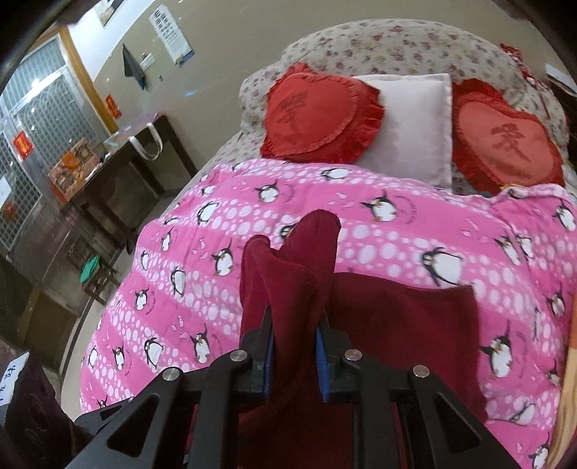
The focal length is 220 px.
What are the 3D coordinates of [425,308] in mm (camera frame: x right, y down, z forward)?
(116, 45, 162)

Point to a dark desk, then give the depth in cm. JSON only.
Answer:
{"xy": [115, 166], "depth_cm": 110.1}

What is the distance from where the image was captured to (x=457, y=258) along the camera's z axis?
193mm

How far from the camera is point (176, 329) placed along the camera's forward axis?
1.068ft

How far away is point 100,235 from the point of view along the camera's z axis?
1.574 metres

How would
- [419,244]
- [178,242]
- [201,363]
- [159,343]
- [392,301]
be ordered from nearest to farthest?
[392,301] → [419,244] → [201,363] → [159,343] → [178,242]

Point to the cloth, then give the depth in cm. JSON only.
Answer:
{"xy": [403, 317], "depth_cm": 15.9}

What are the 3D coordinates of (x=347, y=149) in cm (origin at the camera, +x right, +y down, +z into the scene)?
(14.4, -26.8, 49.9)

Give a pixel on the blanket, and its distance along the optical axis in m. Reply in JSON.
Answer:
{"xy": [397, 231], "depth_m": 0.243}

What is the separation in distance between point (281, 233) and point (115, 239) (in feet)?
7.476

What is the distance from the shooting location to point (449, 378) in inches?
4.70

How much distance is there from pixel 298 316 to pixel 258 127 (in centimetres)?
92.3

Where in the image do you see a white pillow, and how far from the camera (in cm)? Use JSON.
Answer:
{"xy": [414, 126], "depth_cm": 43.7}

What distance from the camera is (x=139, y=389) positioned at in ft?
0.906

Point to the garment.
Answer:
(288,259)

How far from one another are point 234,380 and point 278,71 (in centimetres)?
92.5

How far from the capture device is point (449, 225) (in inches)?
8.82

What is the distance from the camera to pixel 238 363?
6.8 cm

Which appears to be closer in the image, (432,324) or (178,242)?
(432,324)

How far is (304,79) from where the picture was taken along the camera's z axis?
19.97 inches

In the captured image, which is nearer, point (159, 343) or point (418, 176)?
point (159, 343)

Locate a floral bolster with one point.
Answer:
(397, 43)

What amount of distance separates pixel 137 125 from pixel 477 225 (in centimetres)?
198.1
